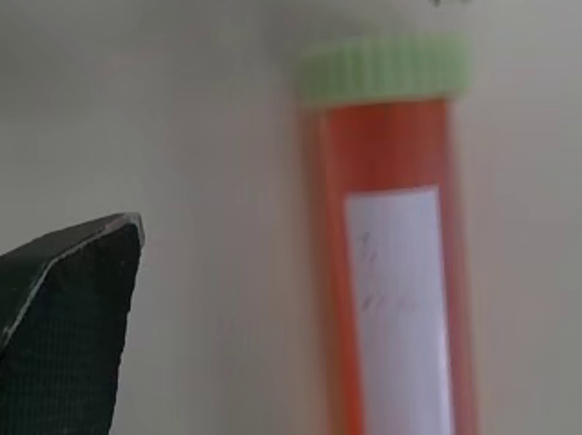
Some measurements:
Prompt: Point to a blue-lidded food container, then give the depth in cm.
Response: not in view

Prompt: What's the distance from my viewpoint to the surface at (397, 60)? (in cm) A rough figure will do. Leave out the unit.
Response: 14

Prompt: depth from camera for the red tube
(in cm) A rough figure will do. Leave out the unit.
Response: 14

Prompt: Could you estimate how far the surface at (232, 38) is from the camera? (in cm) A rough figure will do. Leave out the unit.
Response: 15

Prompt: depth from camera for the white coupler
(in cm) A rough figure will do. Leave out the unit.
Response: white coupler not visible

